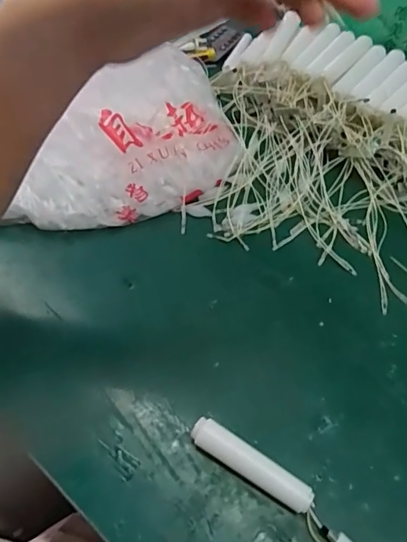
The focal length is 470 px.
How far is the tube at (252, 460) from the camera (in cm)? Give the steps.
Edges: (194, 425), (312, 507)
Real span ≈ 9.6 cm
Span in the image = √((312 − 194)² + (507 − 425)²) = 144 px
Depth = focal length × real span / span in the image = 470 × 9.6 / 144 = 31.3 cm
